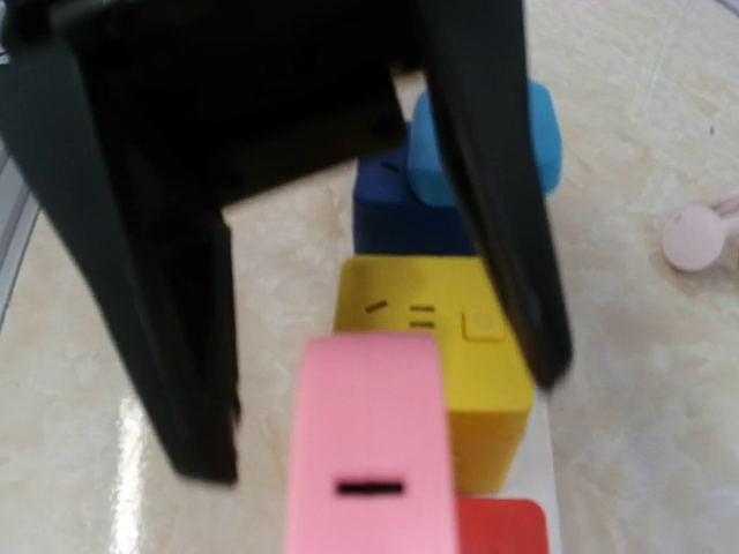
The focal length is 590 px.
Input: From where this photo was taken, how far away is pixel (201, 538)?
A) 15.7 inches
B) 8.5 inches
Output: B)
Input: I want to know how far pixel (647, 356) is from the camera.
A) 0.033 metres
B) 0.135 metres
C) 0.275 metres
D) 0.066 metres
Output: C)
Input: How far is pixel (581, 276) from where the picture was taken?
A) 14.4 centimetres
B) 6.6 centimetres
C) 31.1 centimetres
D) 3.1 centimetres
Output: C)
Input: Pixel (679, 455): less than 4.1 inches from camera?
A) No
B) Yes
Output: A)
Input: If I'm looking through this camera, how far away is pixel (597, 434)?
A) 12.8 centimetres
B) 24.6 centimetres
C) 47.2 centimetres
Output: B)
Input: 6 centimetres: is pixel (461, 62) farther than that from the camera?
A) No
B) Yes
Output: B)
